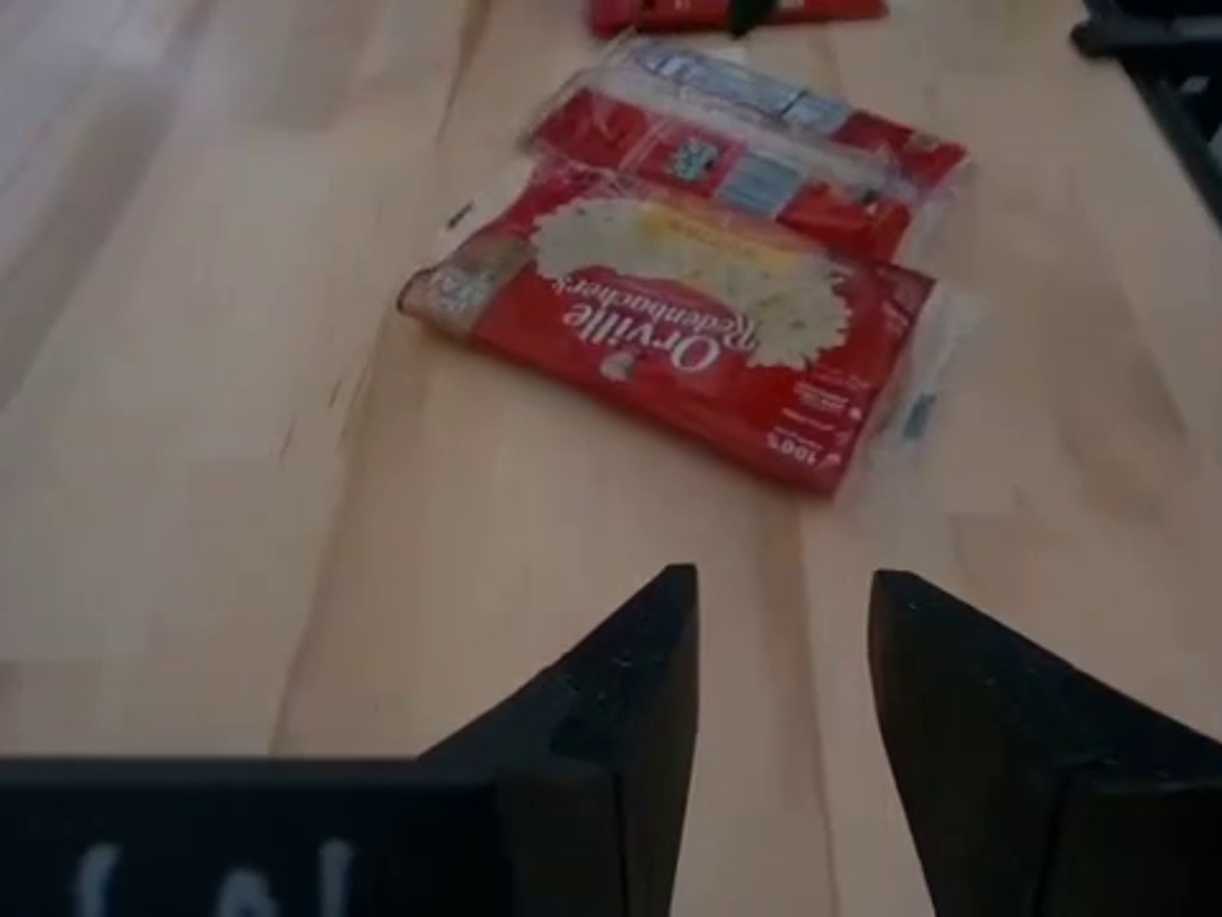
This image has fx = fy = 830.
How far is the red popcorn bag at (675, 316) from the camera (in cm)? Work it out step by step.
Physical size ~ 17.0 cm
Edges: (459, 242), (928, 404)
Size in the image = sqrt((928 - 459)**2 + (404 - 242)**2) = 496 px
Distance = focal length * physical size / size in the image = 830 * 17.0 / 496 = 28.4 cm
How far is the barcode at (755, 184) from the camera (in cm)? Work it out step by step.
Physical size ~ 2.6 cm
Edges: (729, 175), (791, 198)
Size in the image = sqrt((791 - 729)**2 + (198 - 175)**2) = 66 px
Distance = focal length * physical size / size in the image = 830 * 2.6 / 66 = 32.7 cm
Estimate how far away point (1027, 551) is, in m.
0.24
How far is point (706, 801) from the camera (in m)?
0.20
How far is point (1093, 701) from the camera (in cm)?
6.8
